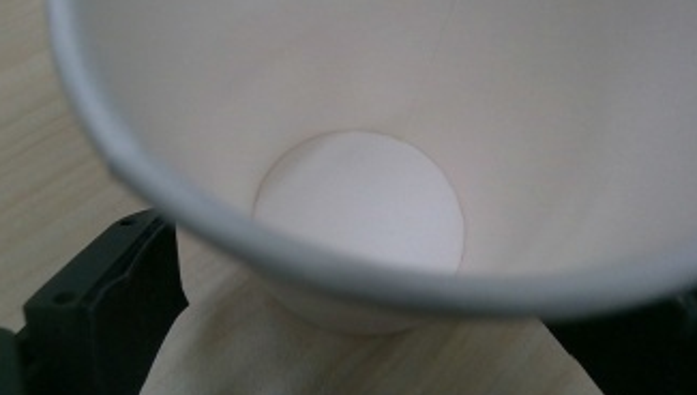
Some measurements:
<question>Say the depth of pixel (x=290, y=215).</question>
<answer>Pixel (x=290, y=215) sits about 11.5 centimetres away.</answer>
<question>Depth to pixel (x=185, y=340), please.</question>
<answer>Somewhere near 11.8 centimetres.</answer>
<question>Which is further into the scene, pixel (x=247, y=157) or pixel (x=391, y=179)?</question>
<answer>Pixel (x=391, y=179) is deeper.</answer>
<question>What's the distance to pixel (x=9, y=280) from the camera position?</question>
<answer>Close to 11.8 centimetres.</answer>
<question>Estimate the distance between the camera and pixel (x=80, y=323).</question>
<answer>About 5.9 centimetres from the camera.</answer>
<question>How far would I have to move to get from pixel (x=247, y=157) to pixel (x=290, y=215) in a straight line?</question>
<answer>The distance is about 2.1 centimetres.</answer>
<question>How far does pixel (x=391, y=179) sit from pixel (x=9, y=280)?</question>
<answer>I get 10.7 centimetres.</answer>
<question>Let me know the depth of pixel (x=464, y=215).</question>
<answer>11.7 centimetres, roughly.</answer>
